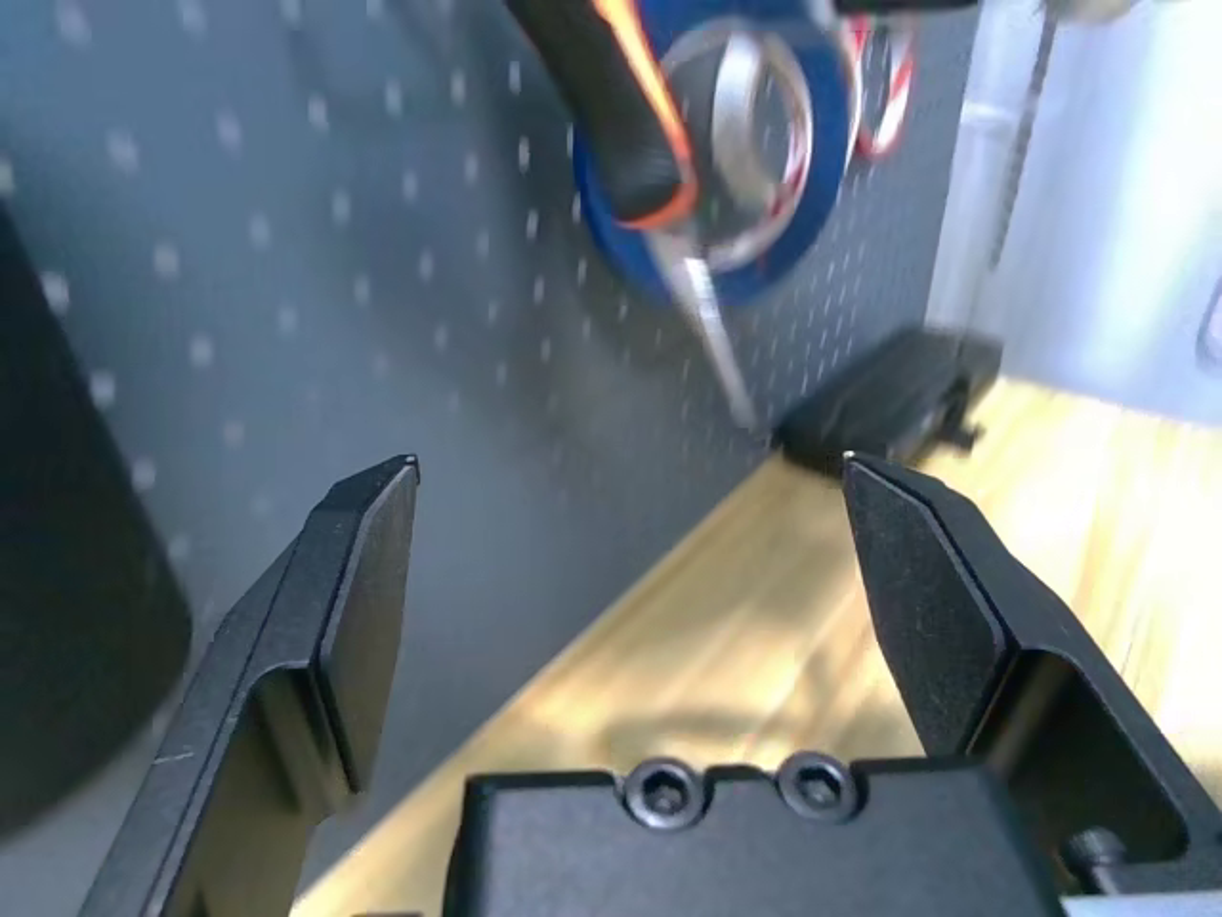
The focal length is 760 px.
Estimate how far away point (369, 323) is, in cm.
23.3
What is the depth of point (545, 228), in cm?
28.3
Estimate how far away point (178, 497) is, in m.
0.200
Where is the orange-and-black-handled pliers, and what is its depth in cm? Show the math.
Location: (592, 42)
Endpoints: (576, 119), (663, 76)
Span in the image = √((663 - 576)² + (119 - 76)²) = 97 px
Physical span ≈ 2.4 cm
Depth = focal length × physical span / span in the image = 760 × 2.4 / 97 = 18.8 cm
